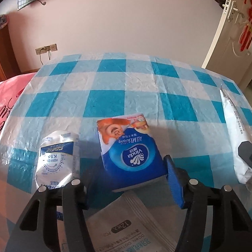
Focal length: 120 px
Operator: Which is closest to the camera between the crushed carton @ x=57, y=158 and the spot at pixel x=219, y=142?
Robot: crushed carton @ x=57, y=158
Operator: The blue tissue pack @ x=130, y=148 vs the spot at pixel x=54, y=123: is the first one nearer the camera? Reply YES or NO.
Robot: YES.
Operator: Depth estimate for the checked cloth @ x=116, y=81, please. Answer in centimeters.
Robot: 20.3
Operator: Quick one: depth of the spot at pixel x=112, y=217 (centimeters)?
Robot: 9.5
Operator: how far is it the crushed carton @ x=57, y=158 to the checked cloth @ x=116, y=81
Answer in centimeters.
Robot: 15.7
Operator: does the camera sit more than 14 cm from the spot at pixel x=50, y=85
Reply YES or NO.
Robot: YES.
